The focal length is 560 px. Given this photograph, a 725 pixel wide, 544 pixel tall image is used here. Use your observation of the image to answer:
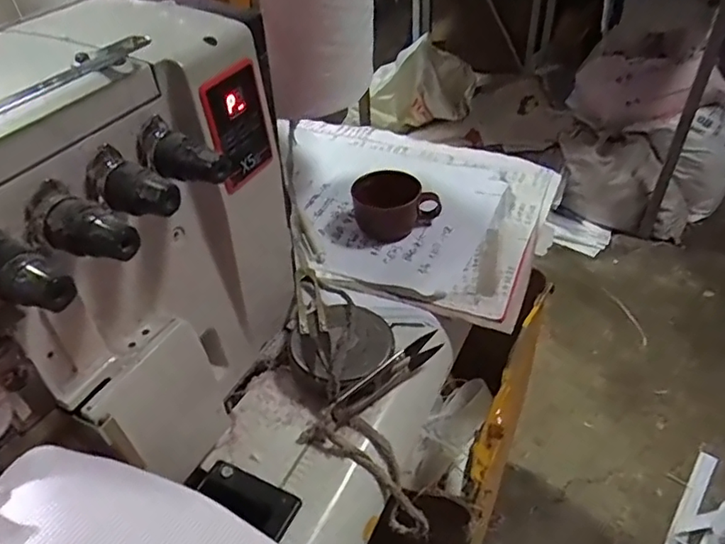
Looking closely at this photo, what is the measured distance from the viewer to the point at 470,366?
3.196ft

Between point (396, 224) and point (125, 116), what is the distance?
0.30m

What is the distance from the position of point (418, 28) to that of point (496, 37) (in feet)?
1.24

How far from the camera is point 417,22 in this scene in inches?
107.10

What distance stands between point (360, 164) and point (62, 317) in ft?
1.46

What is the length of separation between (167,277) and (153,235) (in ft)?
0.10

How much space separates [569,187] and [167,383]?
1.76m

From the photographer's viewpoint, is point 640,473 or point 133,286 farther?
point 640,473

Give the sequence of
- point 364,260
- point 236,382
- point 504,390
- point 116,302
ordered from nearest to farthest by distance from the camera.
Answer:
1. point 116,302
2. point 236,382
3. point 364,260
4. point 504,390

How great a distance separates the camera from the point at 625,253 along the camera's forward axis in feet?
5.47

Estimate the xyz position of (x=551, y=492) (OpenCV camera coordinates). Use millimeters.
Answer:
(379, 441, 1130)

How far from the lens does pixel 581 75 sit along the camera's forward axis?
7.798 feet

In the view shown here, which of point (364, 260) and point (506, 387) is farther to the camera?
point (506, 387)

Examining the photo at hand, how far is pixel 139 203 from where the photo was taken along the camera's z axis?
260 millimetres

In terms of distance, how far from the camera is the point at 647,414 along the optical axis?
4.172ft

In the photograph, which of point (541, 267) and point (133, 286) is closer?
point (133, 286)

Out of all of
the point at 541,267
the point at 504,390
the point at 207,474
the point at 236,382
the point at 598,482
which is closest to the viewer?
the point at 207,474

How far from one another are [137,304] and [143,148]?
84 mm

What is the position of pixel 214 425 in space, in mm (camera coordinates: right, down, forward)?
(-93, 97, 356)

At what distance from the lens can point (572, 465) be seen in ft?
3.76

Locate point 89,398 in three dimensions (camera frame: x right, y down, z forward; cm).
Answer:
(-13.2, 6.1, 27.3)

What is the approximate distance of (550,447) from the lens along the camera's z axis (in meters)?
1.20

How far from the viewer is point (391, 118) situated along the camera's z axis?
2.35 meters
